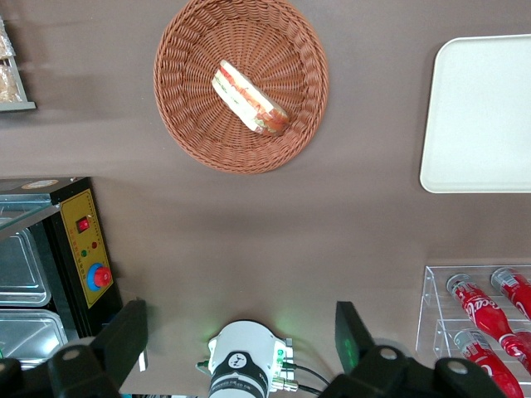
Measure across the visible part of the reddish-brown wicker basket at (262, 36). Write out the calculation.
True span ~ 29.5 cm
Opposite edges: (154, 87), (328, 87)
Apparent span = 328 - 154 = 174 px
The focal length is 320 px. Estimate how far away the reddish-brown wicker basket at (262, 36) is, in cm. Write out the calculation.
Depth = focal length * true span / apparent span = 320 * 29.5 / 174 = 54.3 cm
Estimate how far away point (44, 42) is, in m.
0.586
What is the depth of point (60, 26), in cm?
57.4
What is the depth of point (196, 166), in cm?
64.1
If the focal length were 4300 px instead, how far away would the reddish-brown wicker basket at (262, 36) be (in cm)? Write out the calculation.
Depth = focal length * true span / apparent span = 4300 * 29.5 / 174 = 729.0 cm
